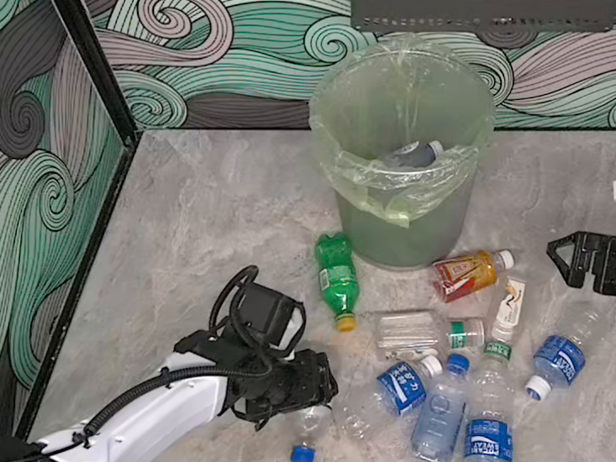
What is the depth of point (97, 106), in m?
1.17
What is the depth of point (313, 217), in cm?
110.4
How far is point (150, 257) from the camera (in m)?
1.05
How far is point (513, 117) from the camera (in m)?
1.24
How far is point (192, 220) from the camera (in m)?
1.09
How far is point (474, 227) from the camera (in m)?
1.08
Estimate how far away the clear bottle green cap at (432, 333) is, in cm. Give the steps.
Physical size: about 17.6 cm
Edge pixels: (376, 333), (487, 333)
Apparent size = 487 - 376 = 111 px
Focal length: about 610 px
Distance from the camera = focal length * physical size / apparent size = 610 * 17.6 / 111 = 96.7 cm
